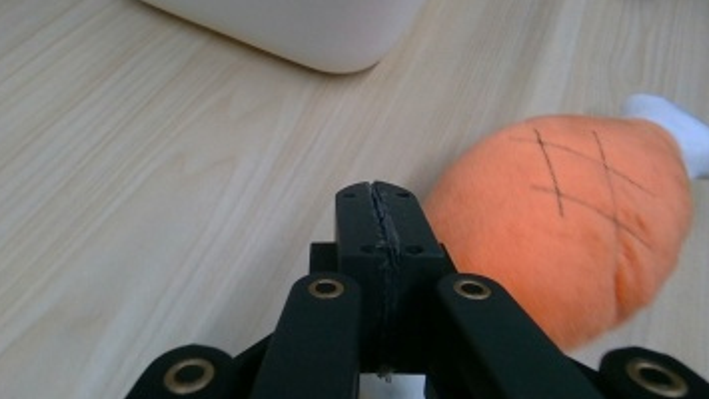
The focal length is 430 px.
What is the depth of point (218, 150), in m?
0.20
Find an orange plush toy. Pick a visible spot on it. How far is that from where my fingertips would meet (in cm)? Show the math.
Where the fingertips would meet: pixel (372, 216), depth ≈ 11.2 cm
Orange plush toy: pixel (558, 206), depth ≈ 13.6 cm
Ahead = object depth - fingertip depth = 13.6 - 11.2 = 2.4 cm
Right of the fingertips ≈ 6.1 cm
Down from the fingertips ≈ -0.2 cm
Distance = √(ahead² + right² + down²) = √(2.4² + 6.1² + (-0.2)²) = 6.6 cm
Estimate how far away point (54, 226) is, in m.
0.17
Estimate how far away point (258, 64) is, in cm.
22.6
